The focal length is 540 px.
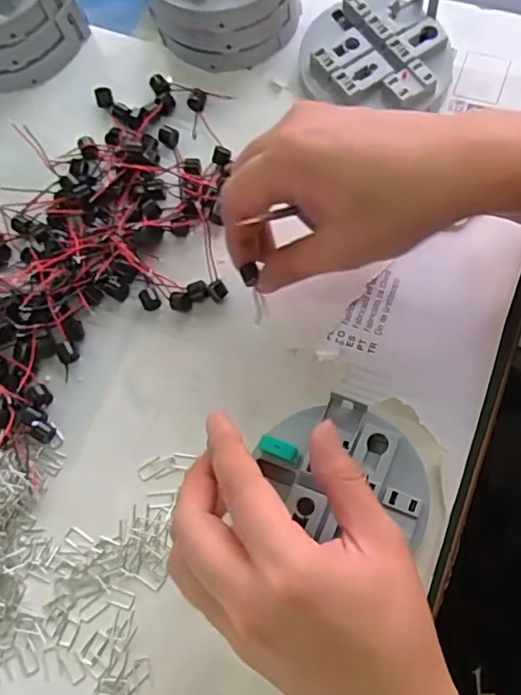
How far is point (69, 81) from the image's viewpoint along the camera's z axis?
427 mm

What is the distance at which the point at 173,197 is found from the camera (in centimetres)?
38.1

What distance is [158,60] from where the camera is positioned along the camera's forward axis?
423 mm

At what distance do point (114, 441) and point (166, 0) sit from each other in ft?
0.92

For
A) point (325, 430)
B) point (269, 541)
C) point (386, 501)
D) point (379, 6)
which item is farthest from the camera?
point (379, 6)

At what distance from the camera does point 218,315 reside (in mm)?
352

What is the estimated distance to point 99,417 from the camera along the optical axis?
341 millimetres

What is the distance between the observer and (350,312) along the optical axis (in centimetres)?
34.2

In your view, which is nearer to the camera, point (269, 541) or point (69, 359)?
point (269, 541)

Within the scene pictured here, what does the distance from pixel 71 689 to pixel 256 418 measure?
0.576 feet

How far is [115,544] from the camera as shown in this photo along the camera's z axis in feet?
1.01

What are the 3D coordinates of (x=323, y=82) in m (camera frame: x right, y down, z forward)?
(0.045, -0.173, 0.383)

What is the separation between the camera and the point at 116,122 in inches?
15.83

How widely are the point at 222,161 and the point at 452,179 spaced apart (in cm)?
17.8

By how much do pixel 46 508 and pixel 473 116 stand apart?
1.009 feet

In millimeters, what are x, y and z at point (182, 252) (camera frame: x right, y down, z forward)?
(-47, -58, 369)

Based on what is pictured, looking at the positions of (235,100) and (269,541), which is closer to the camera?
(269,541)

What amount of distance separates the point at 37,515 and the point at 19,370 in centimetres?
8.8

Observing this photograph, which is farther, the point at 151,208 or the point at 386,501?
the point at 151,208

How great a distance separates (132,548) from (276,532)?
12.9 centimetres

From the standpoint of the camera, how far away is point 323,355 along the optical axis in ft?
1.08

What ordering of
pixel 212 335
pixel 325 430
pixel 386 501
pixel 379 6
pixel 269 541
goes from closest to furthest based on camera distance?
pixel 269 541, pixel 325 430, pixel 386 501, pixel 212 335, pixel 379 6

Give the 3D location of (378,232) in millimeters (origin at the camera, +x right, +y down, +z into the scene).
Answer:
(58, -54, 263)
